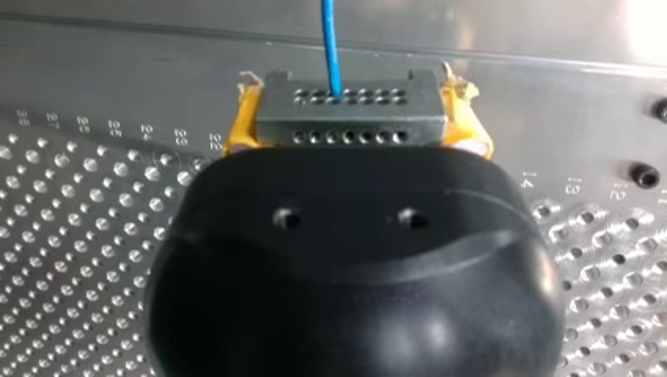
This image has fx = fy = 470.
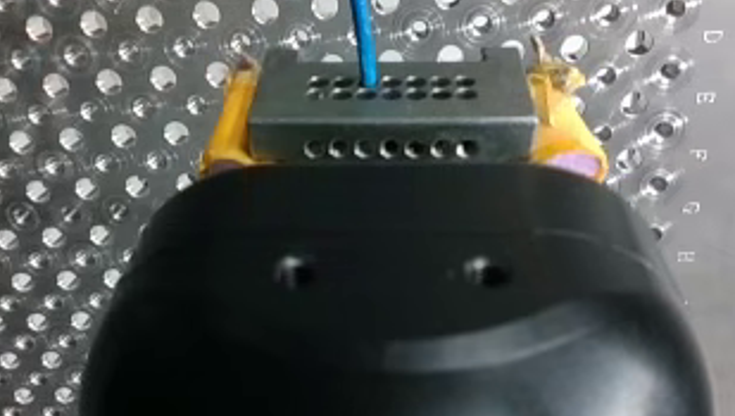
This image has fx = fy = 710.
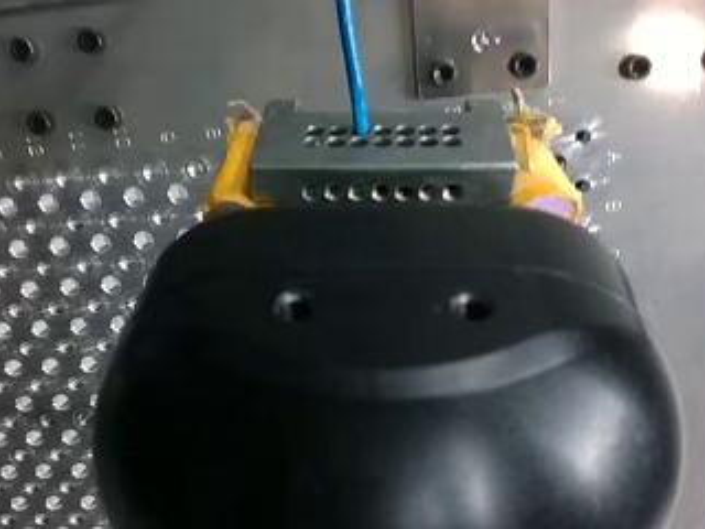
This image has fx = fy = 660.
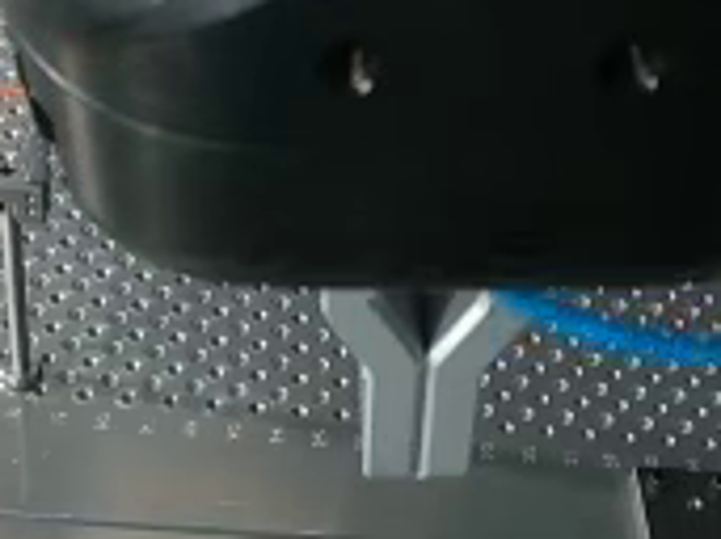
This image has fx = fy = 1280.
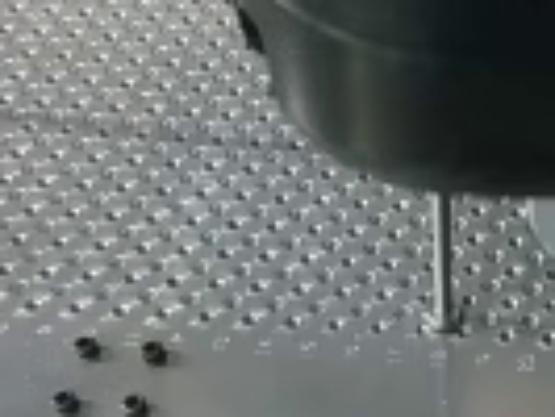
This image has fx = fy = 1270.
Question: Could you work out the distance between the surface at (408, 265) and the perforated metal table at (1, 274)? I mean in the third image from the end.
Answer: Approx. 0.287 m

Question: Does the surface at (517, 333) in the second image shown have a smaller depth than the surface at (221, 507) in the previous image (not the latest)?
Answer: Yes

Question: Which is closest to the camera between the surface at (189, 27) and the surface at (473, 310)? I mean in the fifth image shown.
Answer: The surface at (473, 310)

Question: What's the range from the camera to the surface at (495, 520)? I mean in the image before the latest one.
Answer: Approx. 0.572 m

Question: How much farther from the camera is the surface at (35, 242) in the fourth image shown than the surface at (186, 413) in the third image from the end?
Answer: 0.579 m

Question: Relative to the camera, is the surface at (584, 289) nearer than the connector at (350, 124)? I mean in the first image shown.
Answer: No

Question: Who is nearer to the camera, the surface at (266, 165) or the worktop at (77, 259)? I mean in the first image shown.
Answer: The surface at (266, 165)

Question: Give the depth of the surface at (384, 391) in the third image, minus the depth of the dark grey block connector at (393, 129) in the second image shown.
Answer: -0.048 m

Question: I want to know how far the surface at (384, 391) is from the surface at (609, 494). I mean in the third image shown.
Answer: Approx. 0.028 m

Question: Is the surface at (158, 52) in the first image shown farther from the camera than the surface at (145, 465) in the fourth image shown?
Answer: No

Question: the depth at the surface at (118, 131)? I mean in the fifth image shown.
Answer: Approx. 0.704 m

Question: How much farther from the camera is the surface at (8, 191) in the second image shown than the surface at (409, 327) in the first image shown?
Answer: 0.213 m

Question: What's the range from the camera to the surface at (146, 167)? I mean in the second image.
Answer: Approx. 0.269 m

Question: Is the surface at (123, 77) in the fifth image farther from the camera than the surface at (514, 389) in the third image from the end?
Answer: Yes

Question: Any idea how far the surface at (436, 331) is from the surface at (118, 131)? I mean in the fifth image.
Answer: Approx. 0.219 m

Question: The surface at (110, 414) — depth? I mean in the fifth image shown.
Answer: Approx. 0.570 m

